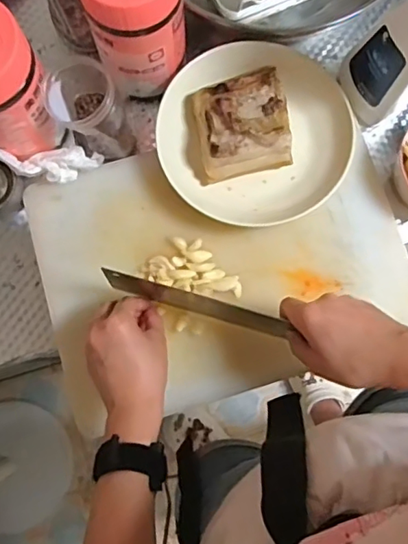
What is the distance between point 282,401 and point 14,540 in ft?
3.497

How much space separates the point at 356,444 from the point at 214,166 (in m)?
0.300

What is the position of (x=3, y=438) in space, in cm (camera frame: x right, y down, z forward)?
(-46.8, 38.5, 127.4)

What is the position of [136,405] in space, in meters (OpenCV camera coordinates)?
(-0.057, 0.110, 0.456)

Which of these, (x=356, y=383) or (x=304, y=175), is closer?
(x=356, y=383)

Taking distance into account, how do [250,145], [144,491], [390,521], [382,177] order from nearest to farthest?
[390,521], [144,491], [250,145], [382,177]

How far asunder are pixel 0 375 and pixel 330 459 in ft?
3.567

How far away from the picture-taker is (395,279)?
1.860 feet

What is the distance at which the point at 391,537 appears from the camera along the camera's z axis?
0.268 meters

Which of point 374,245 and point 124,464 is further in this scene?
point 374,245

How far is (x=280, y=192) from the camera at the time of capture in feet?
1.865

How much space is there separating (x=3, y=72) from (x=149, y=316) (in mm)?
264

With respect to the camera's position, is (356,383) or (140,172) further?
(140,172)

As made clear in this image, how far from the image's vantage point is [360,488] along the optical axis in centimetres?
34.1

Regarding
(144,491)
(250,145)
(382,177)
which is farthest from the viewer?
(382,177)

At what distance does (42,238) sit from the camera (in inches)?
22.63

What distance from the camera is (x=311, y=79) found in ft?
1.873

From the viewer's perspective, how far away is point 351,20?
63.3 centimetres

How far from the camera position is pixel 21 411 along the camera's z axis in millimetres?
1294

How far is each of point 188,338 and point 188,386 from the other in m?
0.047

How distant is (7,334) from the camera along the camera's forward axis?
22.65 inches

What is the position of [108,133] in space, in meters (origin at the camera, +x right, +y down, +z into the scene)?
(-0.097, -0.141, 0.535)

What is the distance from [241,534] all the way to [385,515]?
4.06 inches
